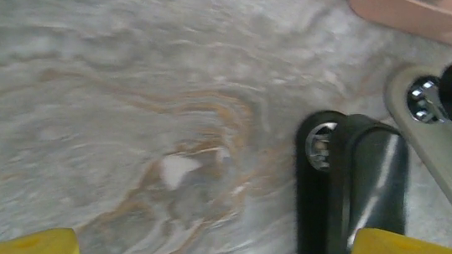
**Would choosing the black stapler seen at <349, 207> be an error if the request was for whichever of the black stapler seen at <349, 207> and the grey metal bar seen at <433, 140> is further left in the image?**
No.

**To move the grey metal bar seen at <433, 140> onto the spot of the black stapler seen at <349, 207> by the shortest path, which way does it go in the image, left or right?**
Left.

